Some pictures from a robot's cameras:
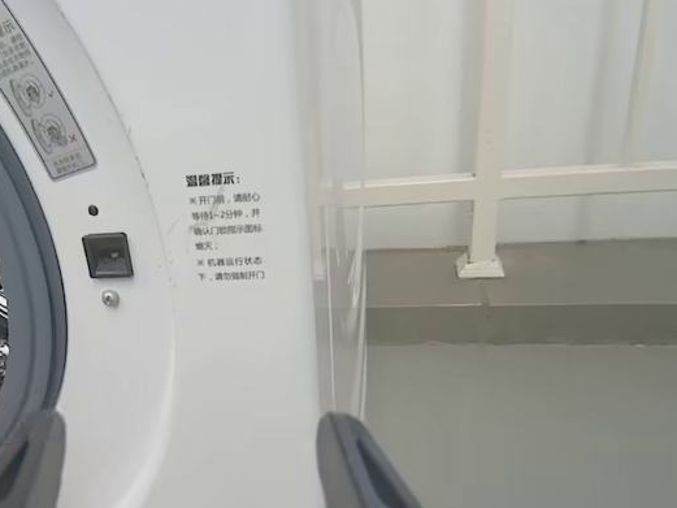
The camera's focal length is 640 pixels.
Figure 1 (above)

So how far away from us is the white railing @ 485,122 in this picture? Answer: 0.966 m
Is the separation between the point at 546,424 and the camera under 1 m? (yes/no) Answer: yes
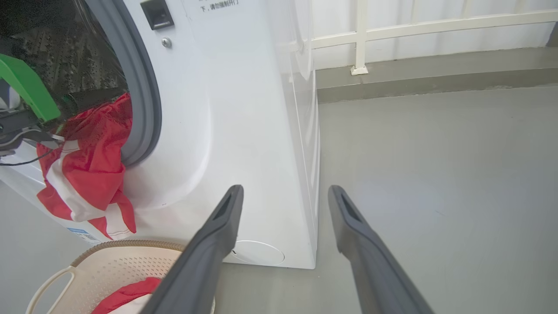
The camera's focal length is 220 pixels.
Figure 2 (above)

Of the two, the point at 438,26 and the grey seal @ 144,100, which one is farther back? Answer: the point at 438,26
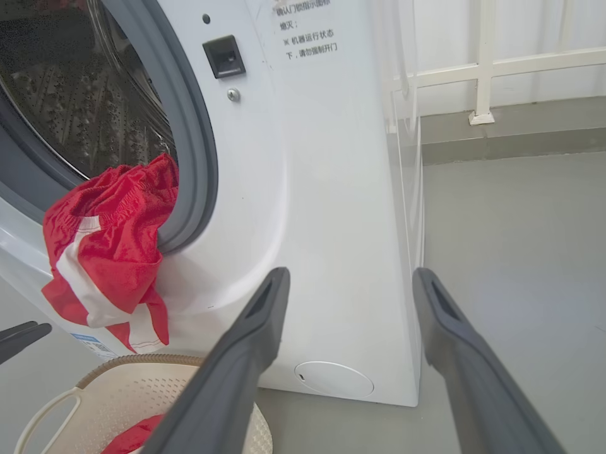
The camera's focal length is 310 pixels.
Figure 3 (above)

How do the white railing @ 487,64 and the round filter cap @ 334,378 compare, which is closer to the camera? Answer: the round filter cap
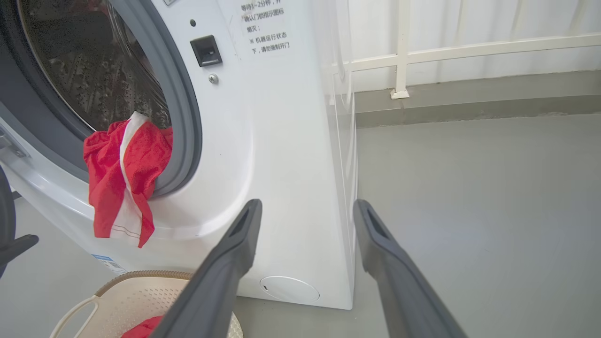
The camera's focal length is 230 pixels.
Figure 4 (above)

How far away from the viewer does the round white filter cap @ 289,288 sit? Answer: 0.382 m
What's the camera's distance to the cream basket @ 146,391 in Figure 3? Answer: 0.486 m
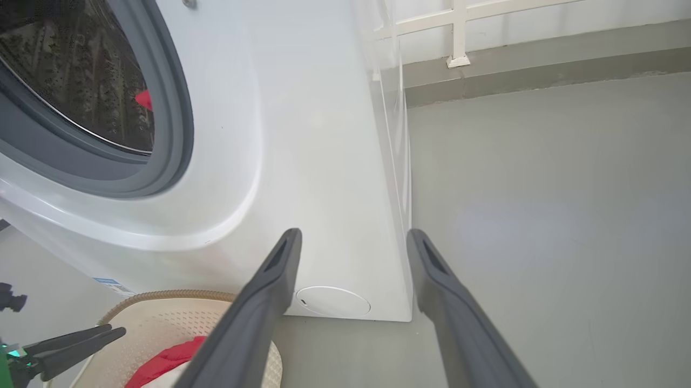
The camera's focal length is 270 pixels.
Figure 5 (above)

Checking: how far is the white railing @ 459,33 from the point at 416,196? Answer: 0.534 m
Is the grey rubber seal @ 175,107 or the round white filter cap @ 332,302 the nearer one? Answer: the grey rubber seal
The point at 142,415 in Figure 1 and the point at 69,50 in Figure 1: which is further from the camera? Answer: the point at 142,415 in Figure 1
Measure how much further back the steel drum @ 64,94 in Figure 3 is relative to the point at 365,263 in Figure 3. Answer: 0.264 m
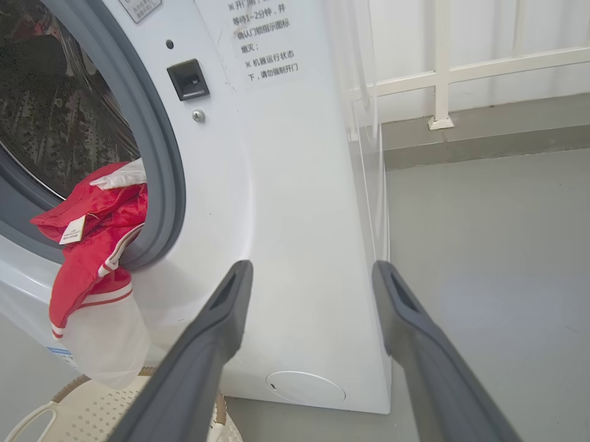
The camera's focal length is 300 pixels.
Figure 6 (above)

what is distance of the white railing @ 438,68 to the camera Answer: 0.761 m
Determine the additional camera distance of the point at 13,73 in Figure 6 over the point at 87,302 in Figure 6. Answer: 0.139 m
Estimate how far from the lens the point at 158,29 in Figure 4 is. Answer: 0.186 m
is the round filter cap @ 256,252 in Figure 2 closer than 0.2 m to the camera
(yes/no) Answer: no
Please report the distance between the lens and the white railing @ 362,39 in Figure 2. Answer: 0.783 m
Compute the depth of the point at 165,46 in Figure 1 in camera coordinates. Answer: 0.223 m
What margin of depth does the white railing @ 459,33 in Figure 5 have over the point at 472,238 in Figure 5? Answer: 0.287 m
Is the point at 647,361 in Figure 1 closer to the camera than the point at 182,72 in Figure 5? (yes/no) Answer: no
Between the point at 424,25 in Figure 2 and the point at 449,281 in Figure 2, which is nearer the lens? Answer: the point at 449,281 in Figure 2
